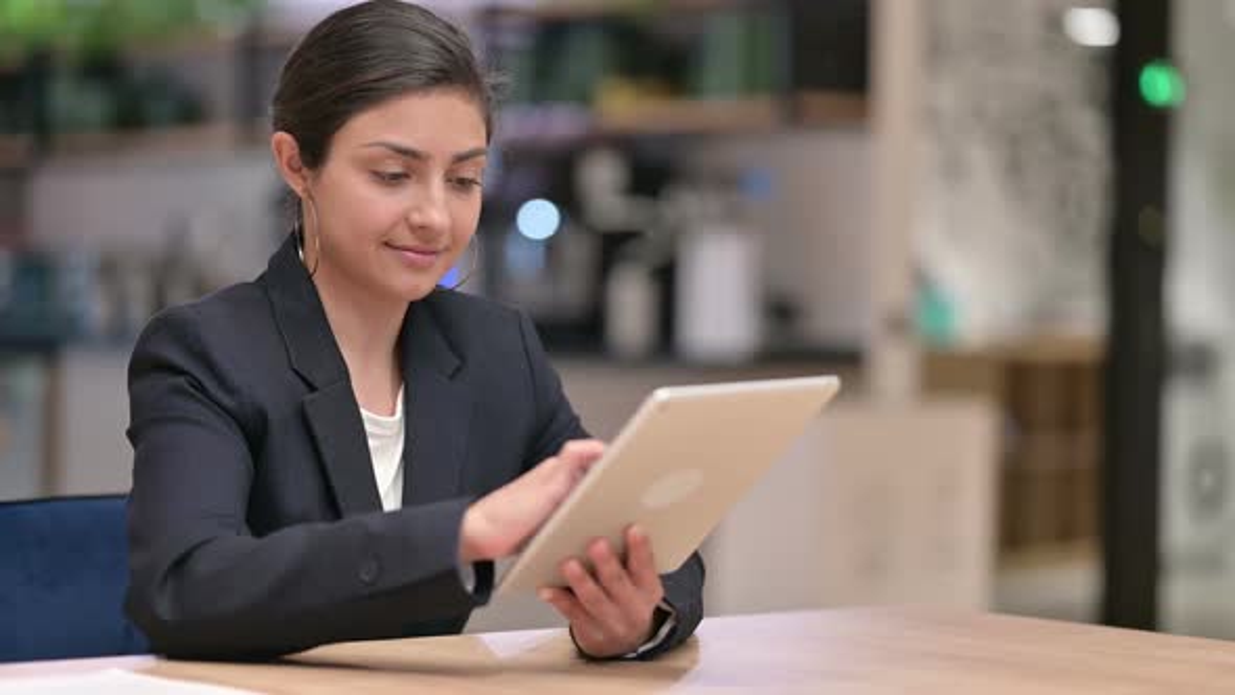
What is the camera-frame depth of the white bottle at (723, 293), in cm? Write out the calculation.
Opposite edges: (717, 223), (717, 363)
Physical size parallel to the image plane ≈ 32.9 cm
Apparent size = 363 - 223 = 140 px
Focal length ≈ 2070 px
Depth = focal length × physical size / apparent size = 2070 × 32.9 / 140 = 486.4 cm
